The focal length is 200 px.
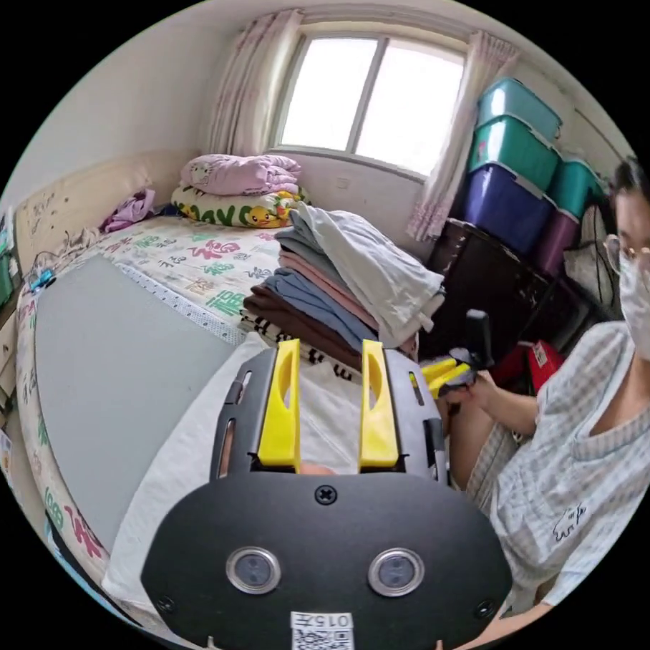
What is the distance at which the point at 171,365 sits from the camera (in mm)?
303

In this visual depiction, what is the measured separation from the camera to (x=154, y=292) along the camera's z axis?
0.467 metres

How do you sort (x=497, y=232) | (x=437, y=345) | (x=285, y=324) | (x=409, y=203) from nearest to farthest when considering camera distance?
(x=285, y=324)
(x=497, y=232)
(x=437, y=345)
(x=409, y=203)

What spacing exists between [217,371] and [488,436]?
561 millimetres

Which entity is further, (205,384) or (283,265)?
(283,265)

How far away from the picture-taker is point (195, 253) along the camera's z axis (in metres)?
0.704

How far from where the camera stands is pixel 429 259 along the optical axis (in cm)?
127.6

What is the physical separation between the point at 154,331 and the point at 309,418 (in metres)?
0.381

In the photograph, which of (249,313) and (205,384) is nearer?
(205,384)

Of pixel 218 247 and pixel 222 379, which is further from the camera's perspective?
pixel 218 247

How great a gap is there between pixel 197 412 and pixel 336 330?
31.2 centimetres

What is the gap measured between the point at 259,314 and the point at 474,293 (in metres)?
0.972

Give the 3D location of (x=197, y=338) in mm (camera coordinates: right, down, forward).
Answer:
(-262, 25, 365)

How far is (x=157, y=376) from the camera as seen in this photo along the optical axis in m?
0.277

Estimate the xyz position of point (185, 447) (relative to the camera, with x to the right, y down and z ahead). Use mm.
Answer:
(-197, 165, 207)

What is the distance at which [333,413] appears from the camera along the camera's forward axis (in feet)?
0.999

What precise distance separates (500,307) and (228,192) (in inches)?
65.21

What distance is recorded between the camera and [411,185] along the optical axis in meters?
1.163

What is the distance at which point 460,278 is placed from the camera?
0.823 metres

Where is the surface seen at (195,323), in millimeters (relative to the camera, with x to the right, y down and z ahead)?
(-294, -6, 405)

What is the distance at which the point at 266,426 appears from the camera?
6.9 centimetres

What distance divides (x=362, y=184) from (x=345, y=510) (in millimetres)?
1675

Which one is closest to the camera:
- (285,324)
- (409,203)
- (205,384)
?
(205,384)
